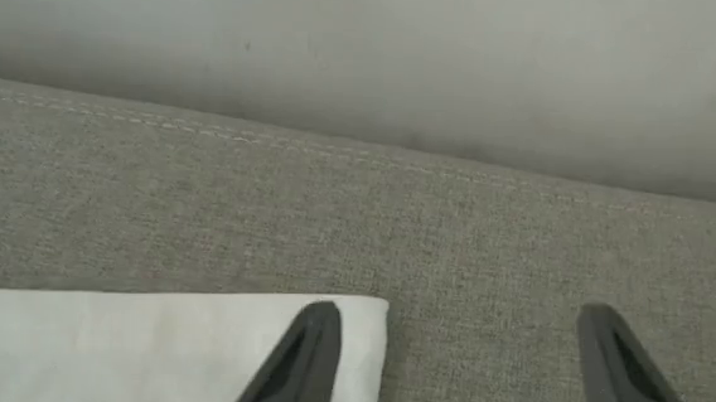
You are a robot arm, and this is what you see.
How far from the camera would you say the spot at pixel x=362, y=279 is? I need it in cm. 20.6 cm
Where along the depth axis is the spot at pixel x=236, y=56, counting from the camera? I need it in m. 0.320 m
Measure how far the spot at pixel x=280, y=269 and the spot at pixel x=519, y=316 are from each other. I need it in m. 0.080 m
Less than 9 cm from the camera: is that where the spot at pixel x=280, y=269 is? no
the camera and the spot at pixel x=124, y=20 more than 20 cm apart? yes
